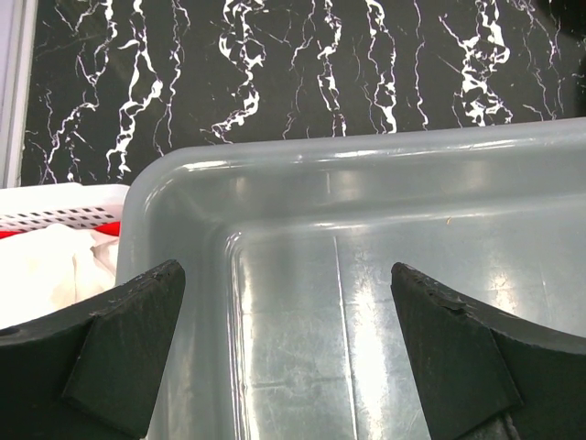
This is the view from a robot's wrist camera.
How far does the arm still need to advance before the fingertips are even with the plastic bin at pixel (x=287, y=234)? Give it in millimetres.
~144 mm
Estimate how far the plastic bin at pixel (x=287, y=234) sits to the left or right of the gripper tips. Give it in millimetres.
left by 5 mm
